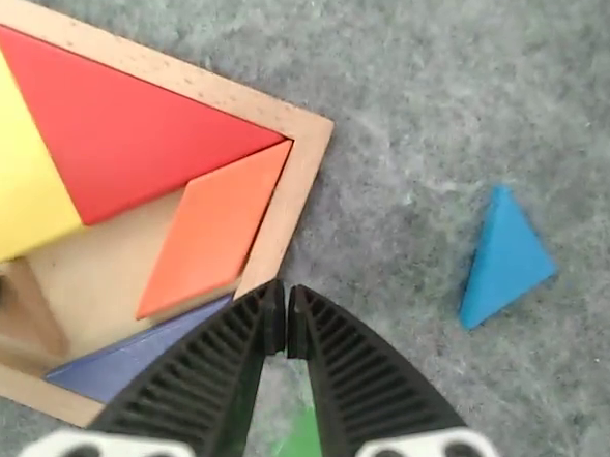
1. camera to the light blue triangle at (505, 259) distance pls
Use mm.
Close to 145 mm.
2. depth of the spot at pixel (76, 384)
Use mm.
It's 154 mm away.
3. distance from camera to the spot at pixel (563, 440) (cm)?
Maybe 16 cm.
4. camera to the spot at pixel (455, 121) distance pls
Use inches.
Roughly 6 in from the viewpoint.
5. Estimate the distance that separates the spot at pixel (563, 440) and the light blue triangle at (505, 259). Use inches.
Straight line: 3 in.
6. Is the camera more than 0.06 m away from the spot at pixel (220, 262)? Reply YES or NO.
YES
